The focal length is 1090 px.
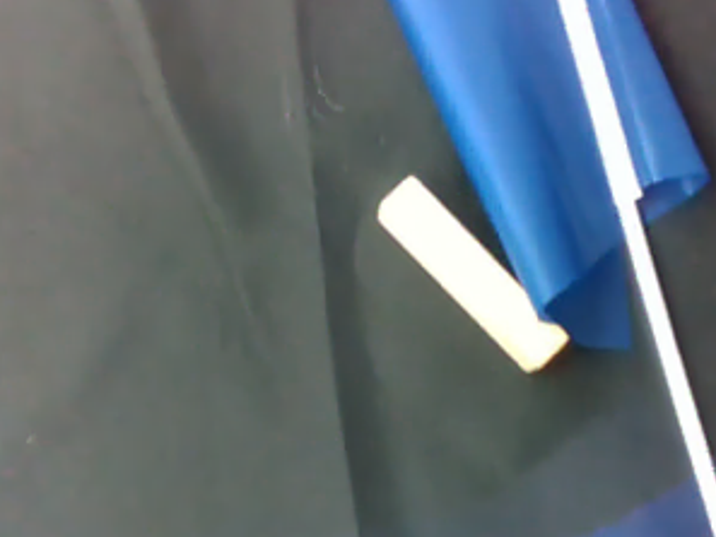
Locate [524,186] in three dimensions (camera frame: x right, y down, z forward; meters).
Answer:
(0.057, -0.028, 0.370)

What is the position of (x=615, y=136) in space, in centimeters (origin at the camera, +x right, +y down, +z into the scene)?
(9.0, -4.6, 38.0)

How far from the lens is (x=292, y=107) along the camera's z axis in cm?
39.4

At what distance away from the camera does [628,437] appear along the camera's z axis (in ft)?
1.262

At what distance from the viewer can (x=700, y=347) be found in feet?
1.276

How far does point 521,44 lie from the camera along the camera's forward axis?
0.377 metres

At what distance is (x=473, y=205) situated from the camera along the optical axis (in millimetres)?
393

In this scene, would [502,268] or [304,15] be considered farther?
[304,15]

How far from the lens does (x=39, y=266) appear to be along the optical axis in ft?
1.265

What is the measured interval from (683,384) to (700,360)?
11mm

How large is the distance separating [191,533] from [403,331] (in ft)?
0.335

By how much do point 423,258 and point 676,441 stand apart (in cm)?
11.3

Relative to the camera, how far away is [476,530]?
0.380 meters

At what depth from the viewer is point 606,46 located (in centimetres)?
38.3

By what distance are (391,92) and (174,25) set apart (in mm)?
81

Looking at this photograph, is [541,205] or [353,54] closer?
[541,205]

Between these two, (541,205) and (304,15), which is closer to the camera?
(541,205)

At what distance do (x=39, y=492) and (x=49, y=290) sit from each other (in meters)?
0.070

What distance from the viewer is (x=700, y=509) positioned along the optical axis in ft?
1.254

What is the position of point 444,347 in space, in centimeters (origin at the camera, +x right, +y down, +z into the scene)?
(3.1, 2.8, 38.6)

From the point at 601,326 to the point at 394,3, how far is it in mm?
136
